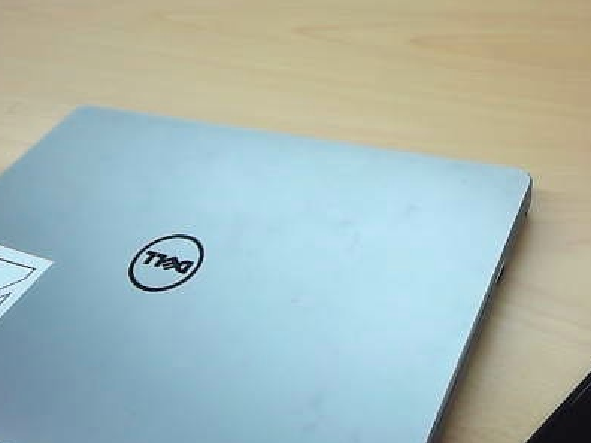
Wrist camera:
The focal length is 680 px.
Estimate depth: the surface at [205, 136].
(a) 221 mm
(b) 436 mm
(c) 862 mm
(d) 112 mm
b
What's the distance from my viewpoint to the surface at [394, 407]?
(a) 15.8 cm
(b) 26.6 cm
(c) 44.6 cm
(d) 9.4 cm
b
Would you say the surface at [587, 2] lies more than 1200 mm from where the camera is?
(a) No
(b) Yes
a
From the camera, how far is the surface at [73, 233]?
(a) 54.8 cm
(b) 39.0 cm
b
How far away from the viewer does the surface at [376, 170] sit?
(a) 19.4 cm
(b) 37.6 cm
b
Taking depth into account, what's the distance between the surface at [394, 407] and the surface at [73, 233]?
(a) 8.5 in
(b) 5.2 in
a
